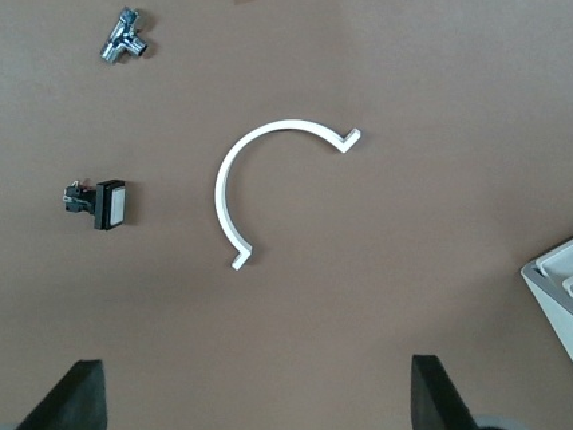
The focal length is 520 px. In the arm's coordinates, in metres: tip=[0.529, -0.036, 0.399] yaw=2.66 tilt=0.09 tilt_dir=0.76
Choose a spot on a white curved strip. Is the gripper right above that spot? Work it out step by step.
White curved strip: pixel (287, 125)
Where the gripper would land: (294, 164)
Offset right in the picture ≈ -0.007 m
Offset up in the picture ≈ 0.044 m
Picture right, in the arm's axes = (cos(yaw), sin(yaw)) = (cos(2.66), sin(2.66)) = (-0.886, 0.463)
Picture up, in the arm's axes = (-sin(yaw), cos(yaw)) = (-0.463, -0.886)
Move = offset right × picture right + offset up × picture up = -0.007 × (-0.886, 0.463) + 0.044 × (-0.463, -0.886) = (-0.014, -0.042) m
Target = tip + move = (0.529, -0.036) + (-0.014, -0.042) = (0.515, -0.078) m
Length of the move = √((-0.014)² + (-0.042)²) = 0.044 m
Lined up (within 0.02 m)? 0.044 ≥ 0.02, so no
